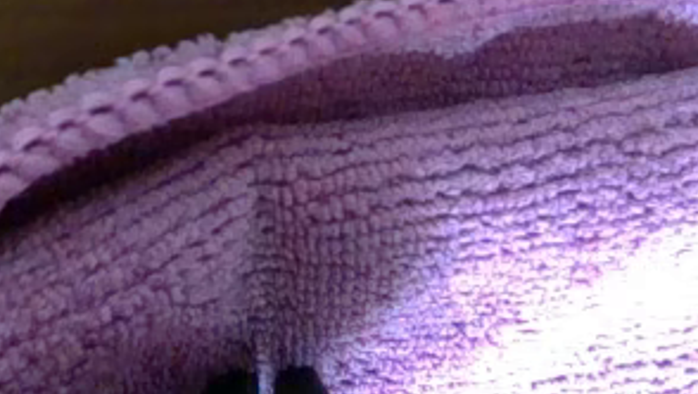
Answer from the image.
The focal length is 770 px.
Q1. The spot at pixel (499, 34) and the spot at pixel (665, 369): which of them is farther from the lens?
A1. the spot at pixel (665, 369)

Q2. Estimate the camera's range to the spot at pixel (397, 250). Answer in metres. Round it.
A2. 0.08 metres

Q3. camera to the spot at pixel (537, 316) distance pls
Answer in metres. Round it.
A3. 0.09 metres

